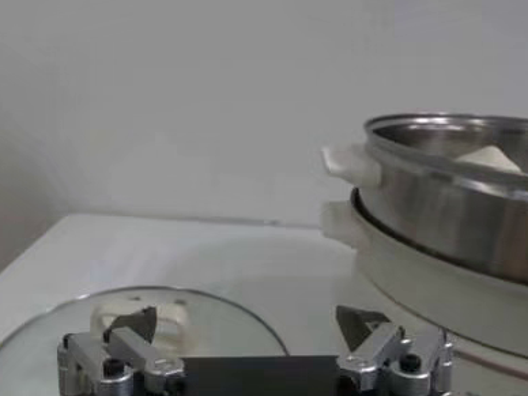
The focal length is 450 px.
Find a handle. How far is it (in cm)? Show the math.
Position in the image: (349, 163)
Edges: (324, 166), (380, 166)
Apparent size = 380 - 324 = 56 px
Actual size ≈ 4.6 cm
Depth = focal length · actual size / apparent size = 450 · 4.6 / 56 = 37.0 cm
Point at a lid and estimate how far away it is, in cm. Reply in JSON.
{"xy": [207, 325], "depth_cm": 48.0}
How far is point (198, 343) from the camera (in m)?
0.45
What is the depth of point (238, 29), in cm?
65.7
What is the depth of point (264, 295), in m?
0.55
